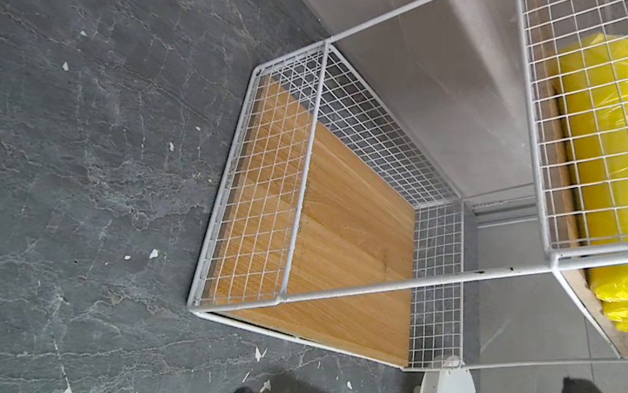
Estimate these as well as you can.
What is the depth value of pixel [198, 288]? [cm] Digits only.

31.7

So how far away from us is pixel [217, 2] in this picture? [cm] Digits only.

37.9

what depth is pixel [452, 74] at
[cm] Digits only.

56.1

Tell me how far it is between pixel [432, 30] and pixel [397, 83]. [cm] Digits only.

10.0

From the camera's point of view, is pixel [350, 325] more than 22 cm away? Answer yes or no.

yes

